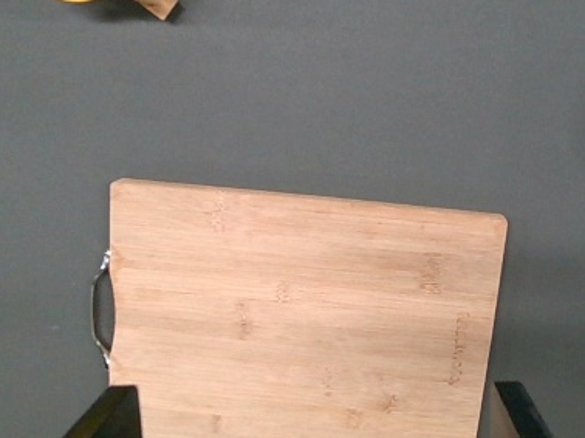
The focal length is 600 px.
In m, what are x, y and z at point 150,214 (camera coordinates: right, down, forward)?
(-0.117, -0.004, 0.516)

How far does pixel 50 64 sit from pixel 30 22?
0.036 meters

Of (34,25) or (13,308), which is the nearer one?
(34,25)

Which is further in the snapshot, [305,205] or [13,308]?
[13,308]

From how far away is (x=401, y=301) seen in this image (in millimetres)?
504

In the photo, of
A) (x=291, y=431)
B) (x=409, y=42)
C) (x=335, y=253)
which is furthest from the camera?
(x=291, y=431)

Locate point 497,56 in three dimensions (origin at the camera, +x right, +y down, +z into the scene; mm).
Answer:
(164, -130, 461)

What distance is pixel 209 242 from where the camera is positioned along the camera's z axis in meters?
0.515

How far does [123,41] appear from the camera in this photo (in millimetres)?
498

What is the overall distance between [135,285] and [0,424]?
7.94 inches

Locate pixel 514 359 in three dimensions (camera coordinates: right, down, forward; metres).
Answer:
(0.196, 0.124, 0.516)

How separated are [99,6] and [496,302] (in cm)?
40.6

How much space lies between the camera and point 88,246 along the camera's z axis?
54.3cm

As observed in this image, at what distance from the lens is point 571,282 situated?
49.4 cm

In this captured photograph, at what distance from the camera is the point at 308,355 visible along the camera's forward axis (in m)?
0.528

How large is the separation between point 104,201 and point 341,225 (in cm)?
20.5

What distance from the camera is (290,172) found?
0.504 meters

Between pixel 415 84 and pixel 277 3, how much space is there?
0.128 meters

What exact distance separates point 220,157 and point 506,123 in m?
0.238

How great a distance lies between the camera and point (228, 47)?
48.8cm

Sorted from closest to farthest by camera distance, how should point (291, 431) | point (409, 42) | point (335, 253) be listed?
point (409, 42)
point (335, 253)
point (291, 431)

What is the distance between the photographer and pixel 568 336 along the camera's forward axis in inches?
19.87
